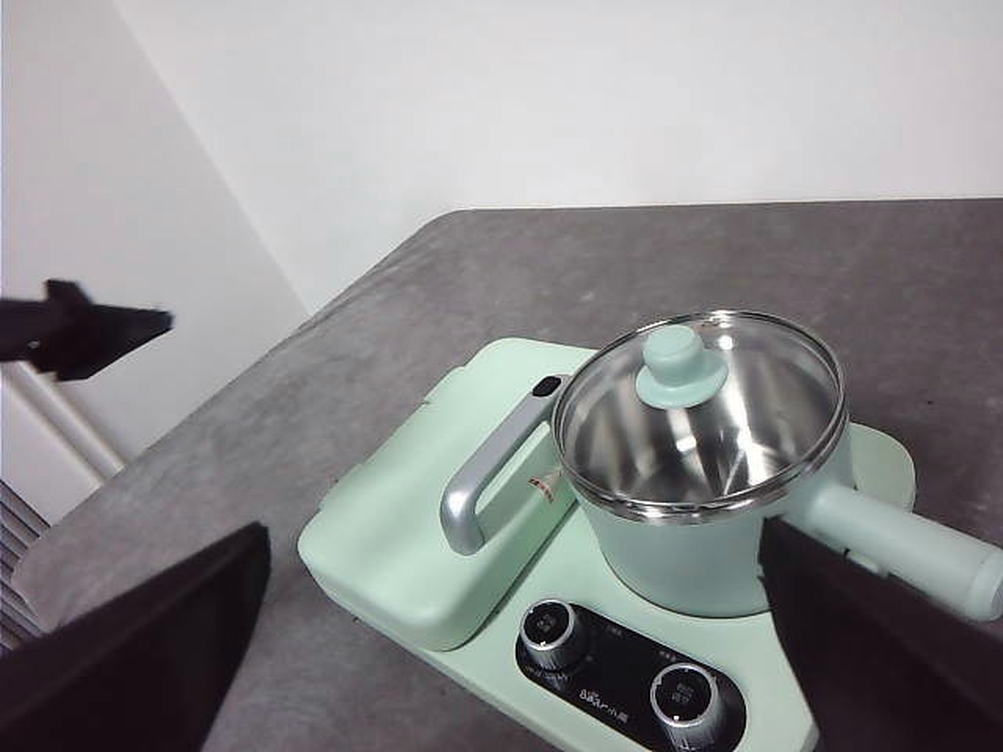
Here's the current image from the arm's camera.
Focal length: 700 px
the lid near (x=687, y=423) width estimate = 10.6 cm
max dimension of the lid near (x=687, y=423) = 15.4 cm
